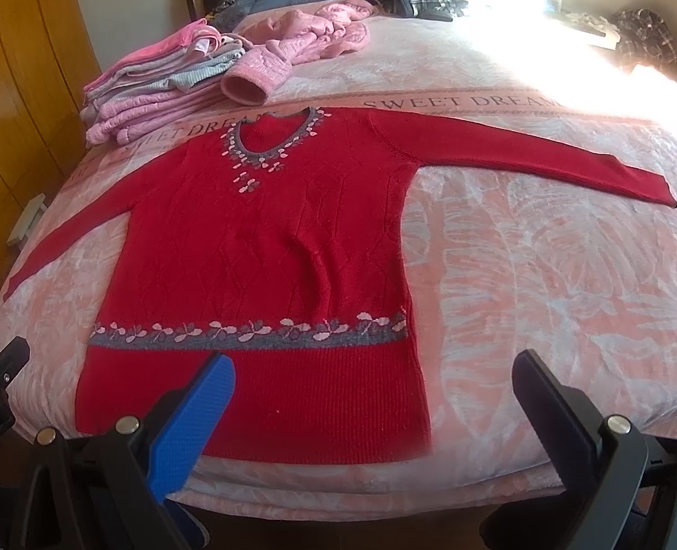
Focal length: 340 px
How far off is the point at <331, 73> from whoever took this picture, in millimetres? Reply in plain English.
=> The range from the camera to the point at <331, 73> is 717 millimetres.
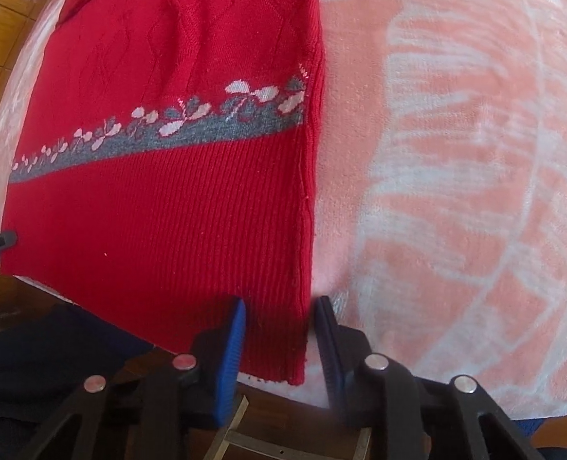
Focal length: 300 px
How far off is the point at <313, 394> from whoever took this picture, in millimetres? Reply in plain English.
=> The range from the camera to the point at <313, 394> is 120 millimetres.
